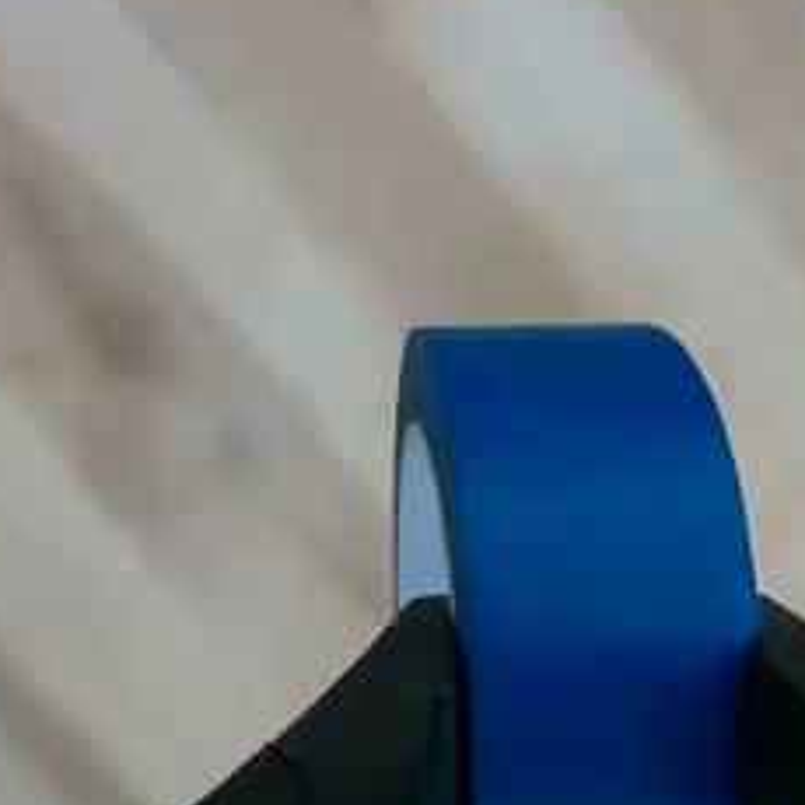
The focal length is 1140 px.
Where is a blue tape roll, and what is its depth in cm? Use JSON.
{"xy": [568, 505], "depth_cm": 10.0}
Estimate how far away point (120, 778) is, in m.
0.32
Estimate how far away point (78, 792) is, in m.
0.32
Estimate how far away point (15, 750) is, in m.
0.31
